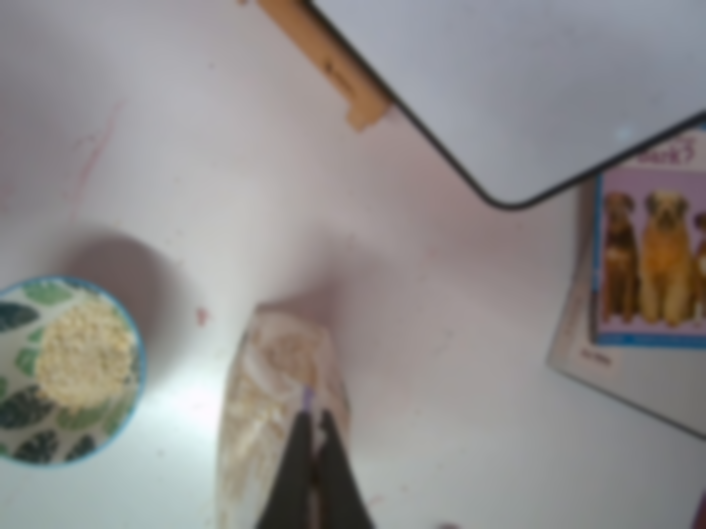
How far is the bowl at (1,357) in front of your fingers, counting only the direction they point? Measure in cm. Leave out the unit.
10.1

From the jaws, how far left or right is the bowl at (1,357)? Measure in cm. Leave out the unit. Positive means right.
-22.9

